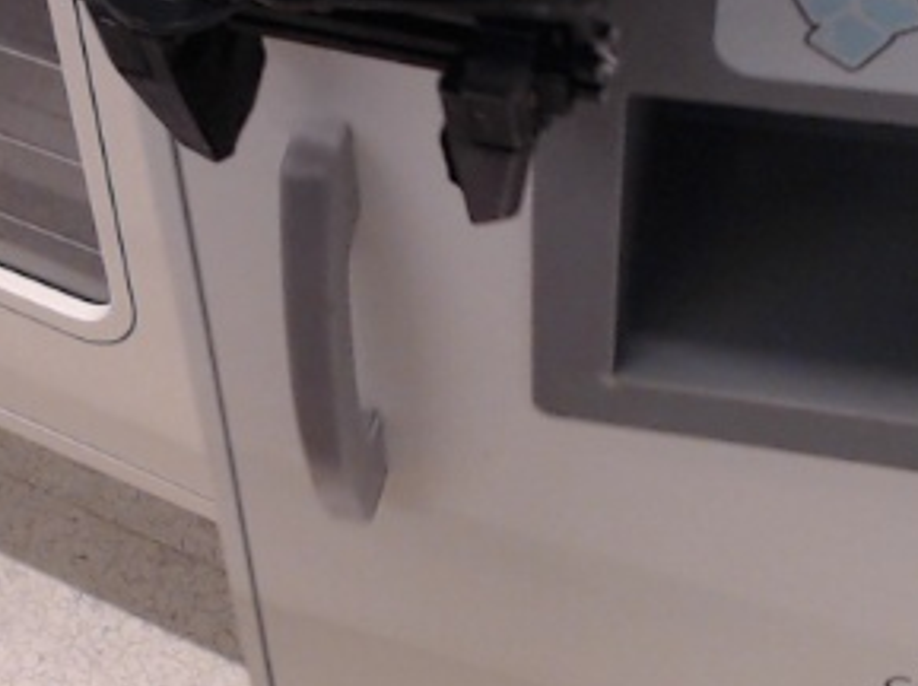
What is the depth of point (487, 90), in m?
0.317
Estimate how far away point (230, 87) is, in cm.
37.4
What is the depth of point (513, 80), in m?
0.316
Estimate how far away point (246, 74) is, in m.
0.380
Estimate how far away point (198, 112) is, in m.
0.362
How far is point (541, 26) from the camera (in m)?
0.318
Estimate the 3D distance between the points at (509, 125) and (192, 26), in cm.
6.6
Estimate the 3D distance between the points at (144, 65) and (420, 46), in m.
0.054
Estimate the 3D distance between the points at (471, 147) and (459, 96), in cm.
1.5
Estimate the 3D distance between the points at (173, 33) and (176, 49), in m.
0.006
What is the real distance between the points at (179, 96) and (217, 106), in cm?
1.6
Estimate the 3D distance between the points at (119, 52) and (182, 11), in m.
0.014
